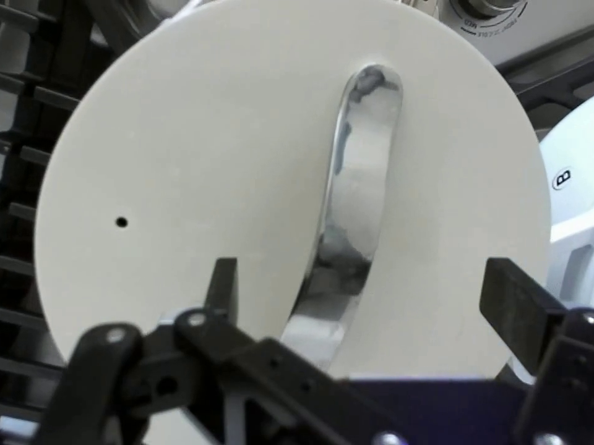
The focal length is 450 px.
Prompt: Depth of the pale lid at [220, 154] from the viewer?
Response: About 15.9 centimetres.

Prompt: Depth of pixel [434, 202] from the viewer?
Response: About 17.7 centimetres.

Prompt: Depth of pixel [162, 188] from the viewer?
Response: About 15.9 centimetres.

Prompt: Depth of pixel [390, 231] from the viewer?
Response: About 17.8 centimetres.

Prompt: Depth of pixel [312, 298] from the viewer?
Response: About 15.7 centimetres.

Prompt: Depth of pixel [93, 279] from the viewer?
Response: About 16.3 centimetres.

